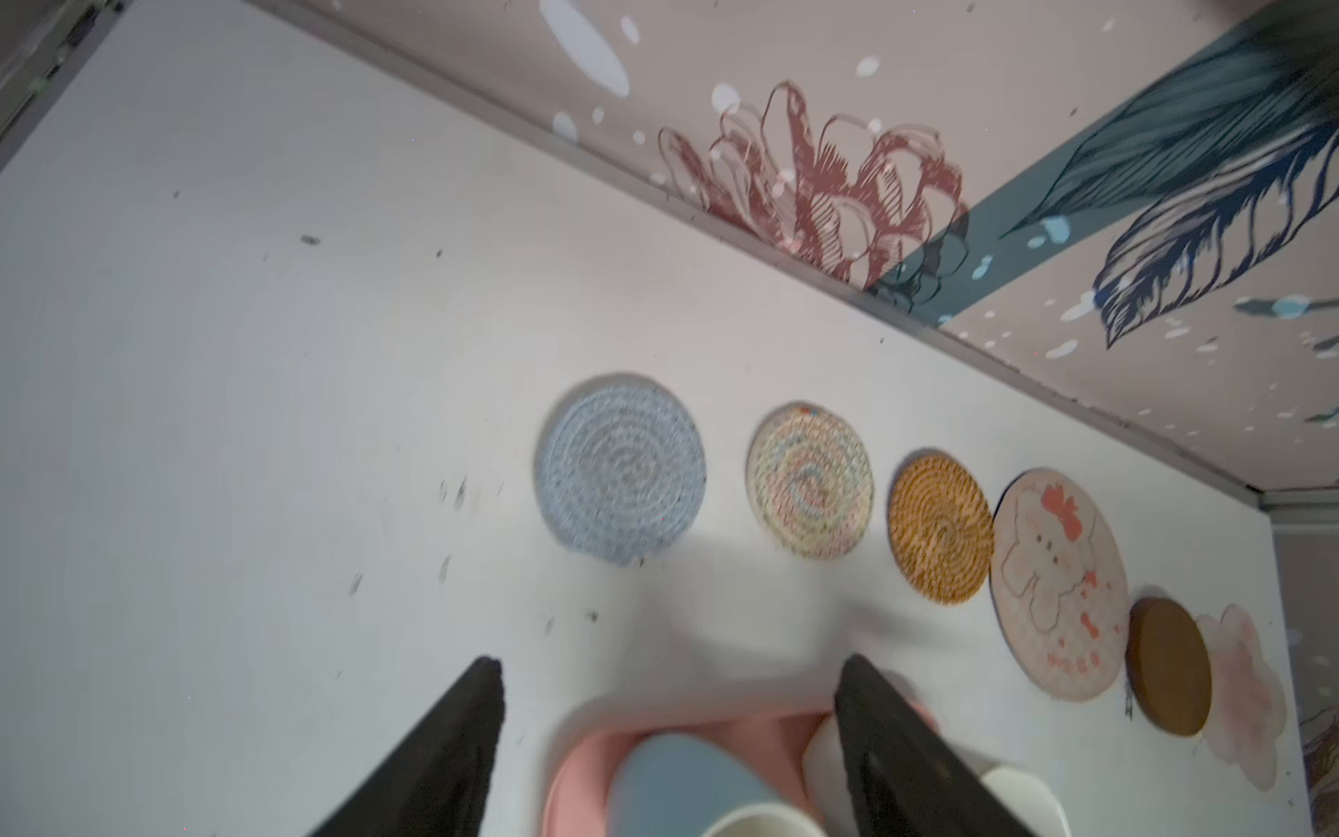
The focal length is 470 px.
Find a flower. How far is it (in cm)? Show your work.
Position in the image: (848, 201)
Edge pixels: (720, 134), (962, 238)
Size in pixels = sqrt((962 - 720)**2 + (238 - 134)**2) = 263 px
Physical size ~ 20.0 cm
Distance = focal length * physical size / size in pixels = 470 * 20.0 / 263 = 35.7 cm
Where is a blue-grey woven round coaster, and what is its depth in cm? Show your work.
Position in the image: (621, 463)
Edge pixels: (588, 392), (651, 553)
Size in pixels = sqrt((651 - 588)**2 + (553 - 392)**2) = 173 px
Physical size ~ 10.0 cm
Distance = focal length * physical size / size in pixels = 470 * 10.0 / 173 = 27.2 cm
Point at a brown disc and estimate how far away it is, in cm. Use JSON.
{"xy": [1164, 652], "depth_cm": 42.9}
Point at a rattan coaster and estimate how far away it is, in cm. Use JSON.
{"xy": [941, 530], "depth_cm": 37.0}
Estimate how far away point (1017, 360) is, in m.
0.468
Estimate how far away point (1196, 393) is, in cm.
46.7
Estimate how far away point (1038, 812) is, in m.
0.219
